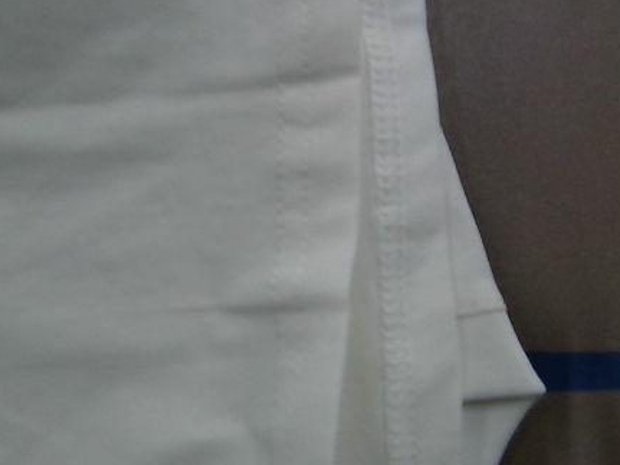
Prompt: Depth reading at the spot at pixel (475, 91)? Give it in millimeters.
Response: Its depth is about 161 mm.

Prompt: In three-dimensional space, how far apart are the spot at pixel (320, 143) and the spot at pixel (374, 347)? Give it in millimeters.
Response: Straight line: 49 mm.

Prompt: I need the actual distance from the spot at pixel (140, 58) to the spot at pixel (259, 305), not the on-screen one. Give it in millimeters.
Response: Around 64 mm, point to point.

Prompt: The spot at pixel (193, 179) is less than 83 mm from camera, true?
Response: no

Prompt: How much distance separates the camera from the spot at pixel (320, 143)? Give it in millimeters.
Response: Around 156 mm.

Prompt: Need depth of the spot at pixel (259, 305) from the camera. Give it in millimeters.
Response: Roughly 155 mm from the viewpoint.

